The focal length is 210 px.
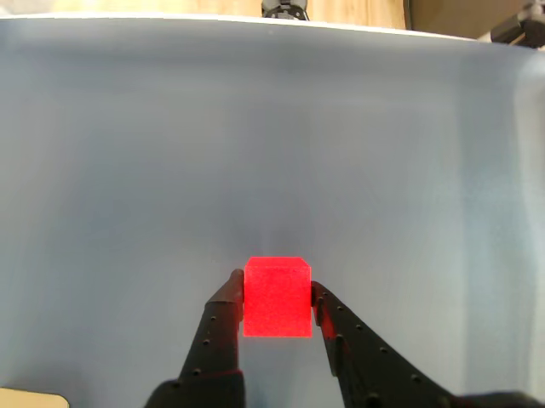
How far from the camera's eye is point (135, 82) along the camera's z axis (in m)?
0.19

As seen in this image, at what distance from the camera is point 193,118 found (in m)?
0.19

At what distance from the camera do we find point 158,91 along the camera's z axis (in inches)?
7.44

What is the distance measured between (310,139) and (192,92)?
0.12 metres

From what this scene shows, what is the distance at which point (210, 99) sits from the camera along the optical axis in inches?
7.56

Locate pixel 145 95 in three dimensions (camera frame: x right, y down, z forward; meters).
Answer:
(-0.109, -0.098, 0.188)

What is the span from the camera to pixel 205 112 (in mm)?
191

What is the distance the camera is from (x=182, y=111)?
189mm

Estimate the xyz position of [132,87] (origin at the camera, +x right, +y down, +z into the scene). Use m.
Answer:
(-0.120, -0.104, 0.187)

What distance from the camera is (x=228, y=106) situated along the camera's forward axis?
0.19 m

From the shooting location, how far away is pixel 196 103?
0.19 m

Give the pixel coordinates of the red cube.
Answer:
(278, 297)
